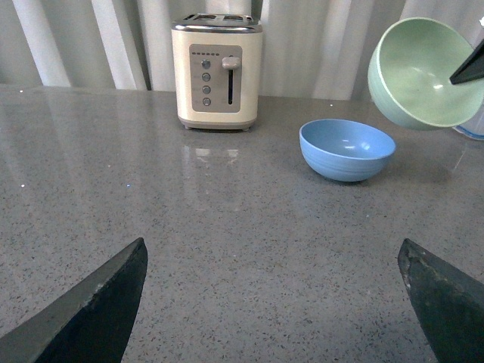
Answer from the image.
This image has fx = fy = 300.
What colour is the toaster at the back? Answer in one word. Cream
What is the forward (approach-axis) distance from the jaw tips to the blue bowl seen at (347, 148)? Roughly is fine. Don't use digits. Thirty-seven centimetres.
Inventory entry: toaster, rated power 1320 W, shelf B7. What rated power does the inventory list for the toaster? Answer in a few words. 1320 W
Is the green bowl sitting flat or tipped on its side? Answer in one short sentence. The green bowl is tipped on its side.
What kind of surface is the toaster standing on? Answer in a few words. A grey speckled countertop
